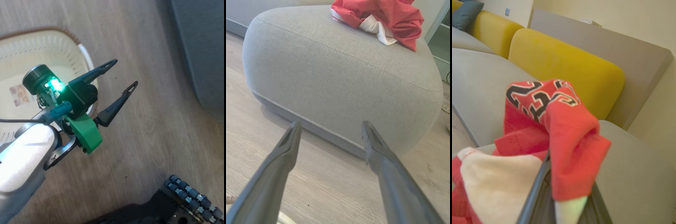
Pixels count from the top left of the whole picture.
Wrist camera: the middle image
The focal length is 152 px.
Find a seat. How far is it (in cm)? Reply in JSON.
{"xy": [331, 72], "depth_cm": 36.4}
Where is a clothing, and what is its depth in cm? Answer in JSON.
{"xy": [386, 15], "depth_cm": 36.0}
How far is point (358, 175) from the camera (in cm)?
50.8
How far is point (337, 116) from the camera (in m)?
0.42
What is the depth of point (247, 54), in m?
0.43
